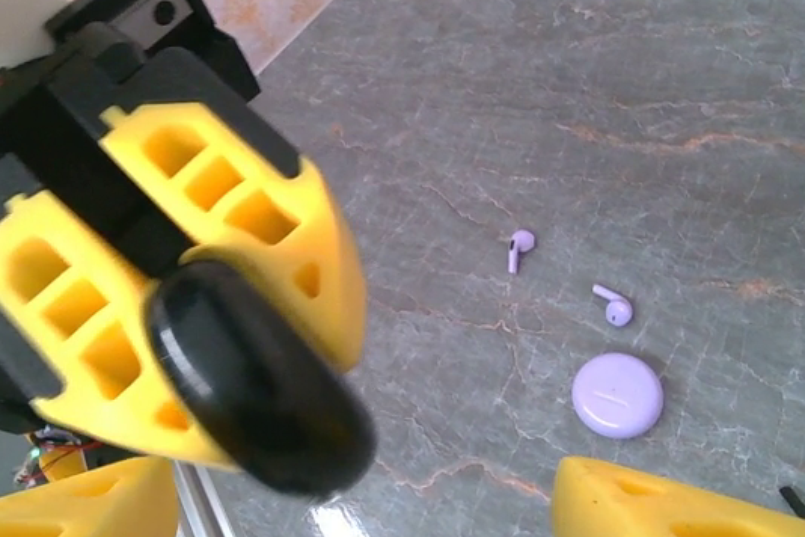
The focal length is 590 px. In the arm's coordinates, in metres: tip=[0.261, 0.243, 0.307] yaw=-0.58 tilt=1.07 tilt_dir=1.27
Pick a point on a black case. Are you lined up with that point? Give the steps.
Black case: pixel (258, 388)
Where the gripper would land if lowered straight down: (364, 483)
Gap right in the image ≈ -0.005 m
Gap up in the image ≈ 0.010 m
Image right, in the arm's axes = (cos(yaw), sin(yaw)) = (cos(-0.58), sin(-0.58)) = (0.836, -0.548)
Image up, in the arm's axes = (-sin(yaw), cos(yaw)) = (0.548, 0.836)
Move = gap right × image right + gap up × image up = -0.005 × (0.836, -0.548) + 0.010 × (0.548, 0.836) = (0.001, 0.011) m
New position = tip + move = (0.261, 0.243) + (0.001, 0.011) = (0.262, 0.254) m
Distance to move = √(0.001² + 0.011²) = 0.011 m
Lined up (within 0.02 m)? 0.011 < 0.02, so yes
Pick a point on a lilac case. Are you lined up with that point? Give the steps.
Lilac case: pixel (617, 394)
Where the gripper would land if lowered straight down: (364, 483)
Gap right in the image ≈ 0.023 m
Gap up in the image ≈ 0.092 m
Image right, in the arm's axes = (cos(yaw), sin(yaw)) = (cos(-0.58), sin(-0.58)) = (0.836, -0.548)
Image up, in the arm's axes = (-sin(yaw), cos(yaw)) = (0.548, 0.836)
Move = gap right × image right + gap up × image up = 0.023 × (0.836, -0.548) + 0.092 × (0.548, 0.836) = (0.070, 0.064) m
New position = tip + move = (0.261, 0.243) + (0.070, 0.064) = (0.331, 0.307) m
Distance to move = √(0.070² + 0.064²) = 0.095 m
Lined up (within 0.02 m)? 0.095 ≥ 0.02, so no
